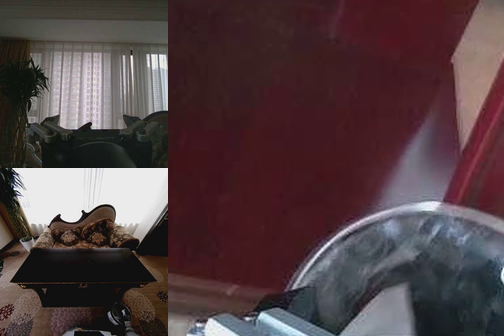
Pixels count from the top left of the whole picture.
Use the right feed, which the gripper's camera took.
Tell me the distance from the camera to pixel <279, 120>. (Unit: metres)
Answer:
0.654 m
Tell me the distance from the camera to pixel <242, 222>. (Unit: metres)
Answer:
0.552 m
Tell me the distance from the camera to pixel <250, 45>. (Unit: metres)
Answer:
0.728 m
Tell me the distance from the camera to pixel <206, 180>. (Unit: metres)
Answer:
0.575 m
Tell me the distance from the camera to pixel <297, 31>. (Unit: metres)
Answer:
0.772 m
Tell me the distance from the camera to pixel <227, 35>. (Unit: metres)
Answer:
0.731 m
